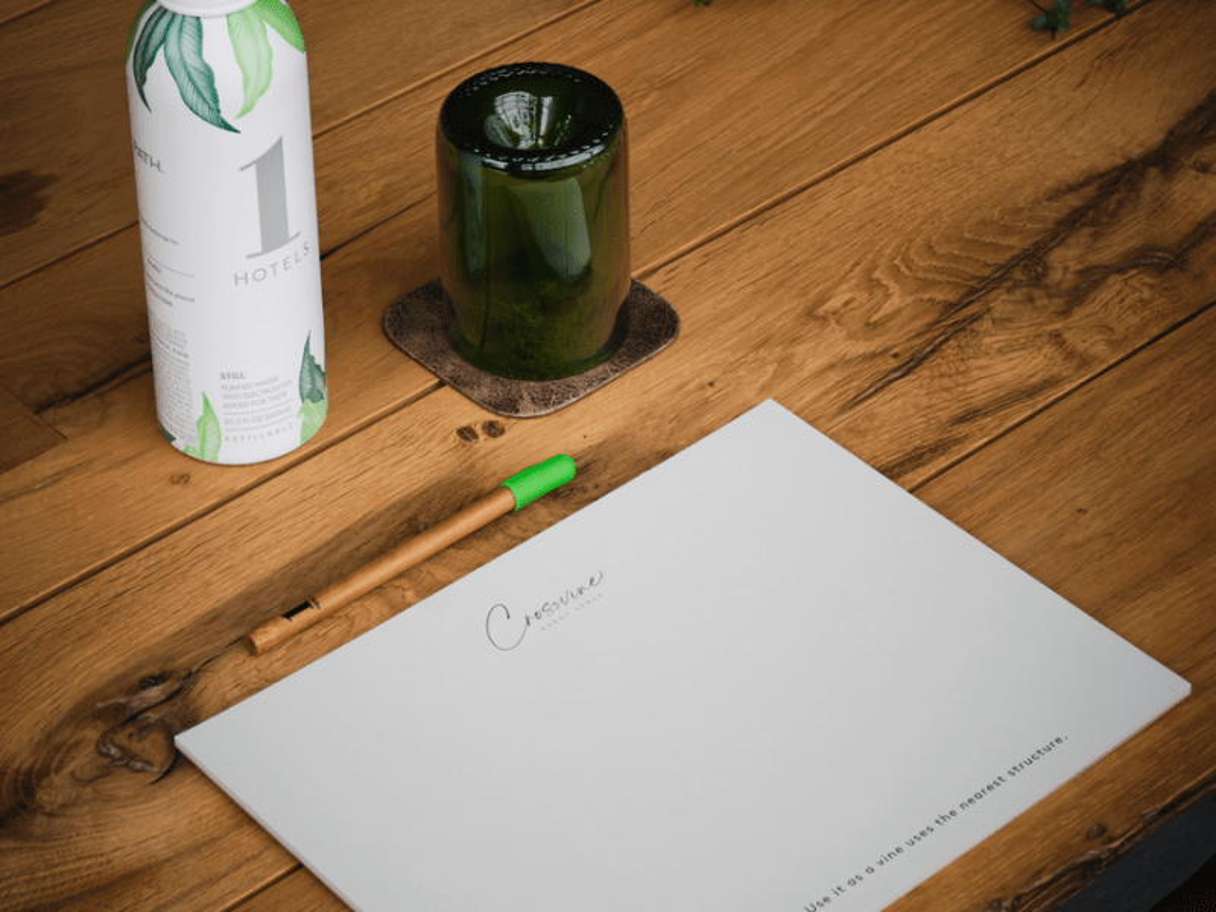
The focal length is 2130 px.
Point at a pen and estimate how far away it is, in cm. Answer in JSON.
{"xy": [418, 551], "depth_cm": 75.6}
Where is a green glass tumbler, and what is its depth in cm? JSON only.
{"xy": [534, 219], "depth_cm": 77.0}
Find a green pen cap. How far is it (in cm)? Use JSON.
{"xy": [540, 479], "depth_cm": 77.9}
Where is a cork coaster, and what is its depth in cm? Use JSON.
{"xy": [525, 394], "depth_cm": 82.2}
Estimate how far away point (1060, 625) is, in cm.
73.8
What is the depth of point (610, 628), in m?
0.735
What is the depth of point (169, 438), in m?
0.796
